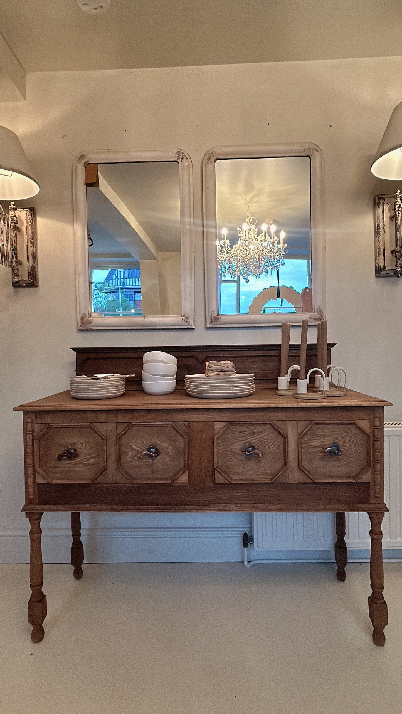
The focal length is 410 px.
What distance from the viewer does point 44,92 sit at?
2266 mm

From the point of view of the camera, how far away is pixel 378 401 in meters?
1.55

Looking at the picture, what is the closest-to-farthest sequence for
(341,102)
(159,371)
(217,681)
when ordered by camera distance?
(217,681), (159,371), (341,102)

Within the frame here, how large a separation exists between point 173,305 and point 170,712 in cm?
171

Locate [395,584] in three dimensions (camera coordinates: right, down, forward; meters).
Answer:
(0.96, 1.13, 2.01)

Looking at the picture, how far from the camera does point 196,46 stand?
210 cm

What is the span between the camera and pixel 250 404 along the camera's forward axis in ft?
5.14

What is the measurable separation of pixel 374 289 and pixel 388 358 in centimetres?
39

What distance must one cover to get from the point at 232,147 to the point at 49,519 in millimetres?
2309

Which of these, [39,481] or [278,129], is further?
[278,129]

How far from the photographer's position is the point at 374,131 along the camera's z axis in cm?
222

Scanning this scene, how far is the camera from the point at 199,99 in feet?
7.34

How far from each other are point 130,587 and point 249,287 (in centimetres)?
167

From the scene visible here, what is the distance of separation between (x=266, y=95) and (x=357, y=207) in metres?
0.79

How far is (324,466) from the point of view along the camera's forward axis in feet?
5.22

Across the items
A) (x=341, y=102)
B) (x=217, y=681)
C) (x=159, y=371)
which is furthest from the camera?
(x=341, y=102)

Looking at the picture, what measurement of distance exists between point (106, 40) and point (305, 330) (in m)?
1.75

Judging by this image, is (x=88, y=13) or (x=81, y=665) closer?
(x=81, y=665)

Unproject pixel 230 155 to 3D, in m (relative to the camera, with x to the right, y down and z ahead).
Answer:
(0.16, -1.09, 2.21)

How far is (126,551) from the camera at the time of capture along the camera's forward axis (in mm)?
2285

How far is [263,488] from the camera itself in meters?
1.61

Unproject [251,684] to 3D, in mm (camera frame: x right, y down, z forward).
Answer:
(177, 1159, 1440)

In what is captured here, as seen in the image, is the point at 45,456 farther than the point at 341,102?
No
